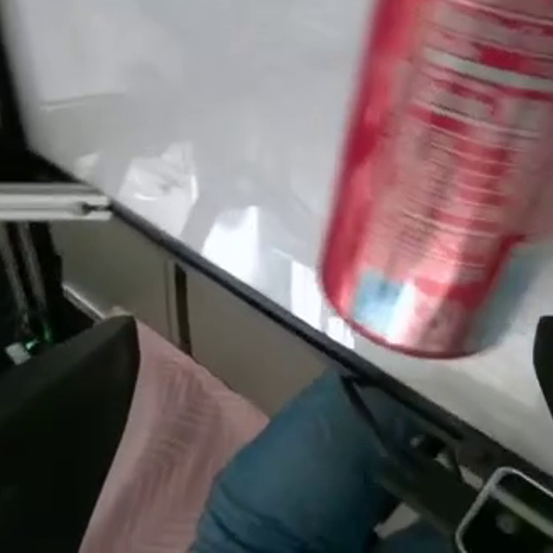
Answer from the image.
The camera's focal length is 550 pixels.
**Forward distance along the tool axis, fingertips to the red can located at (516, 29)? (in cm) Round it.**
approximately 1 cm

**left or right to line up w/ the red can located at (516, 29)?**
right

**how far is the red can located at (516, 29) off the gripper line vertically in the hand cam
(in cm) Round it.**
up by 6 cm

